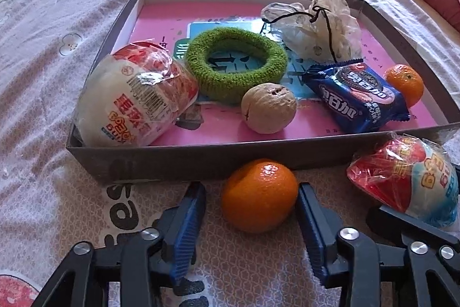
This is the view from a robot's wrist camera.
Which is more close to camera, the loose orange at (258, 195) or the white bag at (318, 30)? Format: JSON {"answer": "loose orange"}
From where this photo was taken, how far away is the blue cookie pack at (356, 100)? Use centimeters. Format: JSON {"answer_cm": 14.5}
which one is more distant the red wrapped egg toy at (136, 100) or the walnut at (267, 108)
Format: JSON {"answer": "walnut"}
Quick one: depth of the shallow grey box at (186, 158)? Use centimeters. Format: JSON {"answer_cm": 11.1}
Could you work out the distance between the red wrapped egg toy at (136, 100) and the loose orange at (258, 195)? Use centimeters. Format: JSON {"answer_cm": 7.0}
